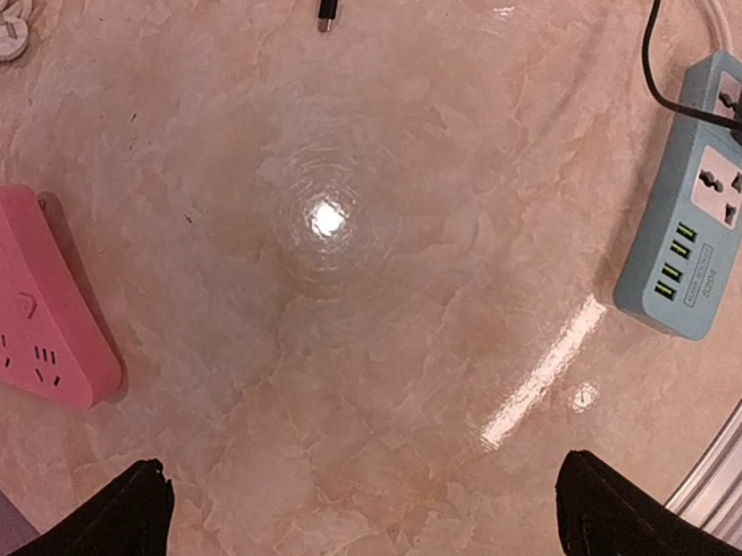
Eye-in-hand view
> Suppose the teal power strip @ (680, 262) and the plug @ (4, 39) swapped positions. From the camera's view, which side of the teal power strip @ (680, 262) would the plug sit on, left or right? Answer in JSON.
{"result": "right"}
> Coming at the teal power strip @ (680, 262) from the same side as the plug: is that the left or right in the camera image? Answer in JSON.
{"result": "left"}
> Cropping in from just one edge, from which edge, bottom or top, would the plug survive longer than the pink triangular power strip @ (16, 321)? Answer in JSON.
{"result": "bottom"}
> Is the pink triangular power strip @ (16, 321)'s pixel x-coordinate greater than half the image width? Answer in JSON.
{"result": "no"}
